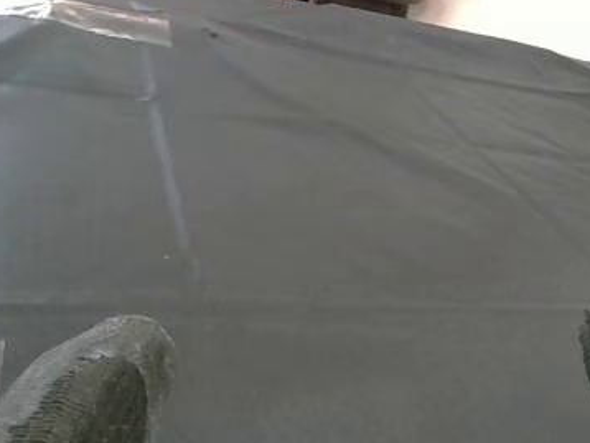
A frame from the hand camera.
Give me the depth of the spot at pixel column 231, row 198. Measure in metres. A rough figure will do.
It's roughly 0.36 metres from the lens.
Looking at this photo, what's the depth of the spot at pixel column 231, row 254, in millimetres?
Estimated at 317 millimetres.
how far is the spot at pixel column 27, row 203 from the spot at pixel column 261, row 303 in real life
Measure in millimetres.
Roughly 115 millimetres in a straight line.
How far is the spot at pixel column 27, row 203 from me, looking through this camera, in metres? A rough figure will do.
The spot at pixel column 27, row 203 sits about 0.31 metres away.
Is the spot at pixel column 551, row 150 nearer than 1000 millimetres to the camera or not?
Yep
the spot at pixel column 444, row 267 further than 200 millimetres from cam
Yep
